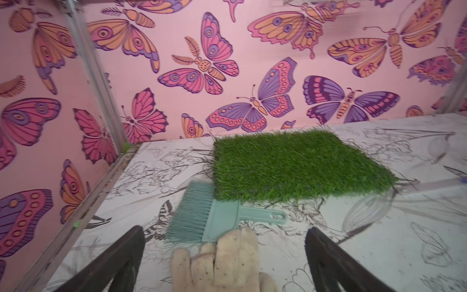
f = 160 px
I need to line up with the teal brush. How far sideways? Report lengths in cm. Return JSON. Use signs: + is right.
=> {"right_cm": -3.6}
how do i move the hand so it points straight at the beige glove, left/right and up/down
Report lengths in cm. Return JSON. Positive means right and up.
=> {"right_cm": -0.1, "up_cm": -14.0}
gripper pushed 7.3 centimeters where it points... still short of the beige glove? Return JSON.
=> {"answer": false}
How far is the teal brush in front of your fingers, counting only the gripper's forward direction? Report lengths in cm. Return JSON.
=> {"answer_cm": 13.7}
